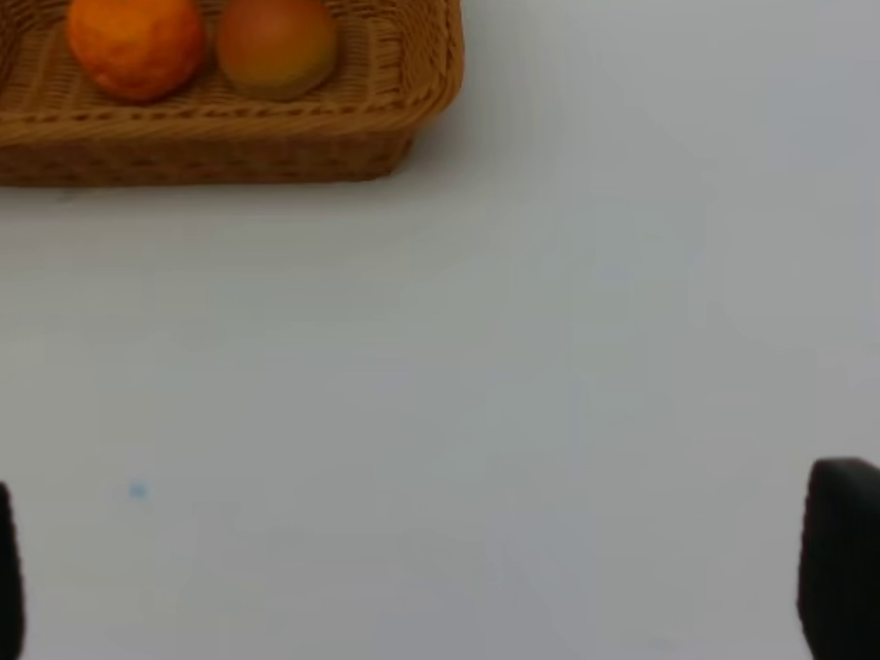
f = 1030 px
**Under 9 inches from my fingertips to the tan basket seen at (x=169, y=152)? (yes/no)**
No.

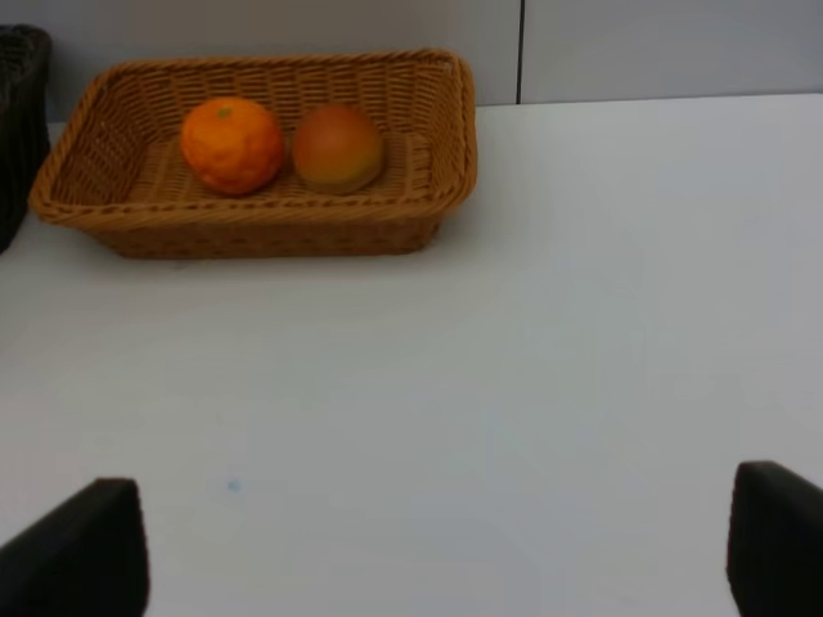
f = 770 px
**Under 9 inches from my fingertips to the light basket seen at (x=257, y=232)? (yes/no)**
No.

